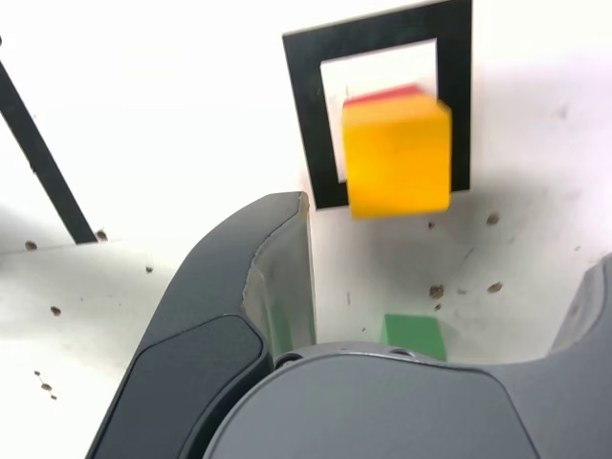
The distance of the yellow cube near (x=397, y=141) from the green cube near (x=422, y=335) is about 0.18 m.
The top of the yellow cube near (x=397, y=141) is 0.08 m above the tabletop.
